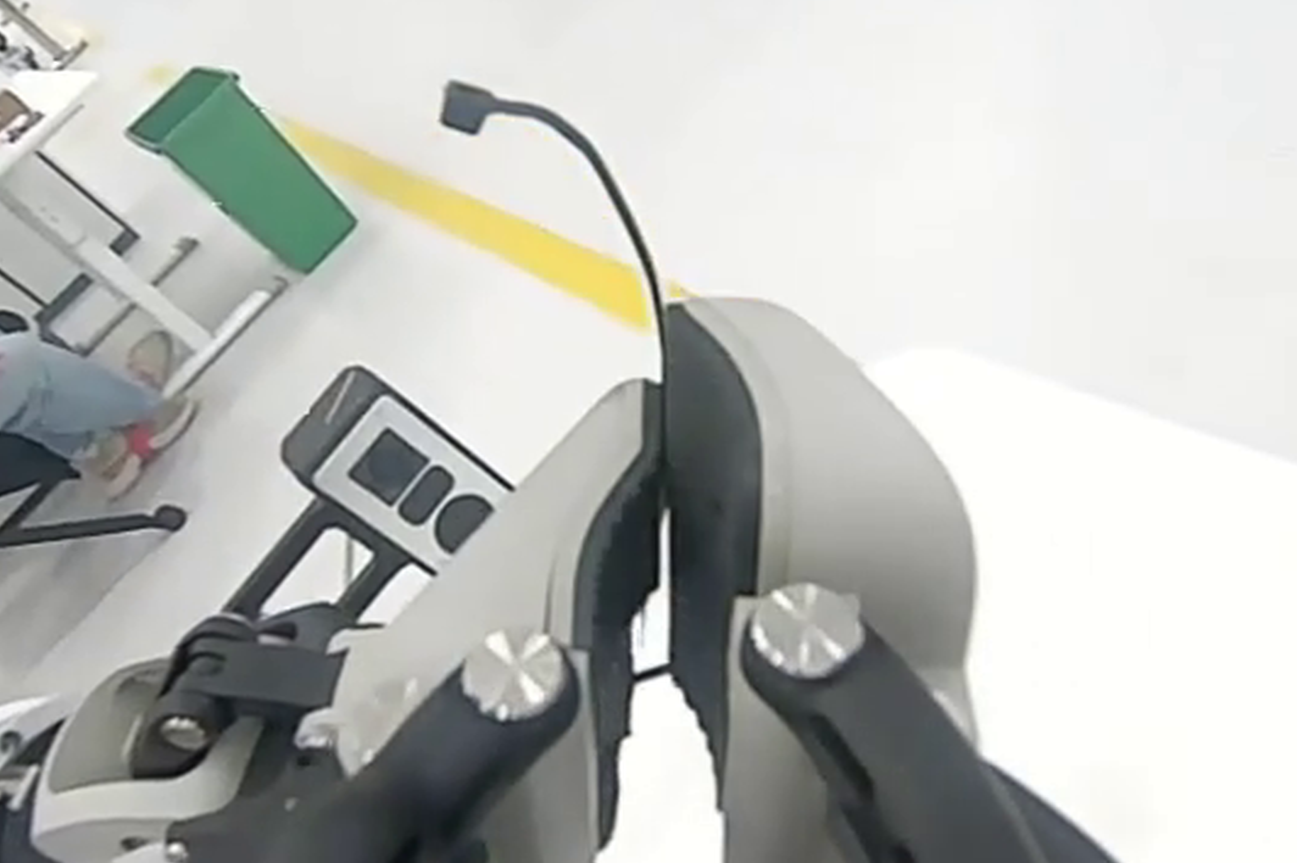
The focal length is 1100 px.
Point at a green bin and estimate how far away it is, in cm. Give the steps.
Position in the image: (232, 154)
Edges: (165, 93), (341, 240)
Span in pixels = √((341 - 165)² + (240 - 93)²) = 229 px
Real span ≈ 49.6 cm
Depth = focal length · real span / span in pixels = 1100 · 49.6 / 229 = 238.3 cm
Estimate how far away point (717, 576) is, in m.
0.104
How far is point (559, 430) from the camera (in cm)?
174.5
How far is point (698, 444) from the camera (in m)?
0.112
